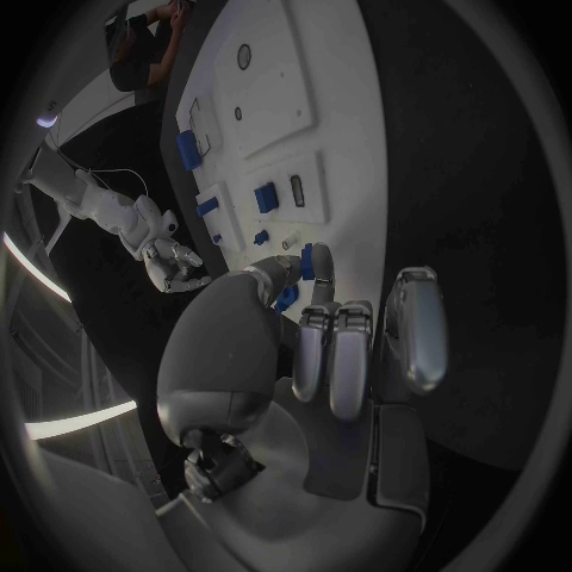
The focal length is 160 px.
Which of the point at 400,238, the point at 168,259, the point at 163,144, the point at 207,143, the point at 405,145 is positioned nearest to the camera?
the point at 405,145

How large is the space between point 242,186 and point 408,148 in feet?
0.65

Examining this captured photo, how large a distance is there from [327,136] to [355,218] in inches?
2.24

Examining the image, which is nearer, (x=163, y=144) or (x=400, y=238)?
(x=400, y=238)

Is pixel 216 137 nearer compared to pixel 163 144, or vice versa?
pixel 216 137

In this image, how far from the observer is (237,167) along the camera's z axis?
0.19 meters

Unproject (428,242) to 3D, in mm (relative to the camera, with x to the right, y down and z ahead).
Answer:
(102, -26, 91)

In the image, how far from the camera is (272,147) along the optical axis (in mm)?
140

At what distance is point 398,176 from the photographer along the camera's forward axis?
8.5 centimetres

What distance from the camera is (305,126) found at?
3.93 inches

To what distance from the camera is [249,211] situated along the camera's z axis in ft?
0.74

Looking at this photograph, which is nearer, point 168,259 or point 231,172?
point 231,172

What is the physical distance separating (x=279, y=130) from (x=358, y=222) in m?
0.09

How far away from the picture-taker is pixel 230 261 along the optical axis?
396 millimetres

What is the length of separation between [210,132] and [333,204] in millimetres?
189

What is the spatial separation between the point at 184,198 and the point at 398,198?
1.994 feet

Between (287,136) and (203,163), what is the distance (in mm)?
224

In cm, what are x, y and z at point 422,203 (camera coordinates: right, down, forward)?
(9.1, -4.6, 8.2)

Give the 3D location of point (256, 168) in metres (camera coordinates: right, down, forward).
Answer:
(-0.037, -0.111, 0.169)

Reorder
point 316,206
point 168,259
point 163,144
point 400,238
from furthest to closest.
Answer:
point 163,144 > point 168,259 > point 316,206 > point 400,238

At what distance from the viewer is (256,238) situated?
219 mm

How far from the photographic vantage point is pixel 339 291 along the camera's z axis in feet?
0.59

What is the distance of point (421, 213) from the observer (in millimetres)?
86
